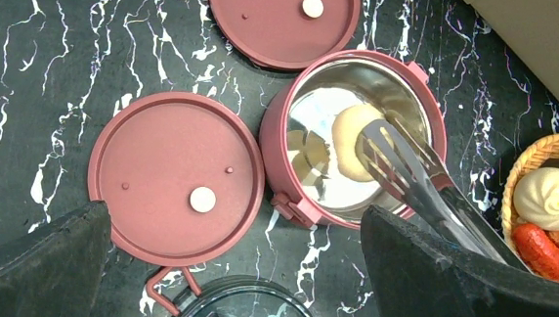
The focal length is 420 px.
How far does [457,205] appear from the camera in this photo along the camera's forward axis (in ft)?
0.879

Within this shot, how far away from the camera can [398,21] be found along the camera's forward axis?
0.442 metres

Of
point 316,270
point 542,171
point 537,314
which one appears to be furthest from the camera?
point 542,171

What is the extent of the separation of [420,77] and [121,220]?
0.274 m

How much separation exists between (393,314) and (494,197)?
1.266ft

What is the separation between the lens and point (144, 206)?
1.121 ft

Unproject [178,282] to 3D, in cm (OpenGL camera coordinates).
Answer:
(-8.5, -10.4, -34.7)

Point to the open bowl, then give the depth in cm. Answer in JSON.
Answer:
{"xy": [272, 148], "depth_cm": 34.0}

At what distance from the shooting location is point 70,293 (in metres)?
0.111

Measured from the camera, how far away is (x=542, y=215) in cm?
41.0

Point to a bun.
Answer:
(351,139)

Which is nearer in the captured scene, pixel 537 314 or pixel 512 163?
pixel 537 314

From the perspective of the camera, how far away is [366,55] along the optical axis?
35.3cm

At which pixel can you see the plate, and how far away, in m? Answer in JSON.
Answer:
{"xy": [515, 176], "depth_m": 0.438}

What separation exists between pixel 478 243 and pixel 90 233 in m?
0.218

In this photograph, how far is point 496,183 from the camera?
1.511 ft

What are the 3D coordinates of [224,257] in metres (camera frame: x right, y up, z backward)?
(-0.048, -0.086, -0.362)

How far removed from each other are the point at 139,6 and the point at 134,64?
0.052m

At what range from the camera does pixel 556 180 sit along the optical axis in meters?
0.406

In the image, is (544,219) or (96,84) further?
(544,219)
